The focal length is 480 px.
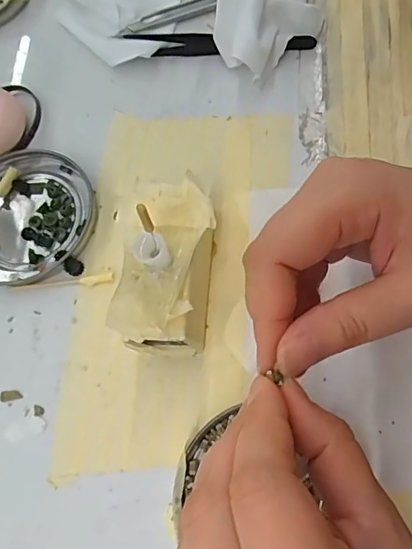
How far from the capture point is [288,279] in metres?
0.161

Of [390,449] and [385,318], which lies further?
[390,449]

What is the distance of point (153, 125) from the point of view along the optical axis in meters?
0.303

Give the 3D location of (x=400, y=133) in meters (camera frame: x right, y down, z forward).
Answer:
(0.114, -0.083, 0.255)

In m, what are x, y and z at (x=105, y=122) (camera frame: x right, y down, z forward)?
(-0.056, -0.094, 0.312)

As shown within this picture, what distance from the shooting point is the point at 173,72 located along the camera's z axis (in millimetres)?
308

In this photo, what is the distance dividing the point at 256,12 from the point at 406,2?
0.330ft

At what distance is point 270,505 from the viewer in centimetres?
12.4

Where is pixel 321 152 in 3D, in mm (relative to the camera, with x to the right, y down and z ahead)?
(68, -72, 267)

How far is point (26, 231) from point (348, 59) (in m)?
0.213

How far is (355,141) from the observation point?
26.1 centimetres

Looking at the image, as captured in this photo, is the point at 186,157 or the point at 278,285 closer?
the point at 278,285

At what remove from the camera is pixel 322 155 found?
0.267 m

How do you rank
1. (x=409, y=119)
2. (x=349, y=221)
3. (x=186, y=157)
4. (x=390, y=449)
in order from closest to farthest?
(x=349, y=221), (x=390, y=449), (x=409, y=119), (x=186, y=157)

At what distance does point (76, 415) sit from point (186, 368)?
5.8 centimetres

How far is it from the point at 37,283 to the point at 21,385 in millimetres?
53

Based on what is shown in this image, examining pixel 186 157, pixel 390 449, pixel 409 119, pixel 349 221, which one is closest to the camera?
pixel 349 221

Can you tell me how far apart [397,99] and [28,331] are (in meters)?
0.243

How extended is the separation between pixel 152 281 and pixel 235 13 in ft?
0.534

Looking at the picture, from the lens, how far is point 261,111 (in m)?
0.285

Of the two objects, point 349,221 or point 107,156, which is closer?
point 349,221

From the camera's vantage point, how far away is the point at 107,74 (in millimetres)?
317

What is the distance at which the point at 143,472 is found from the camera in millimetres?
246
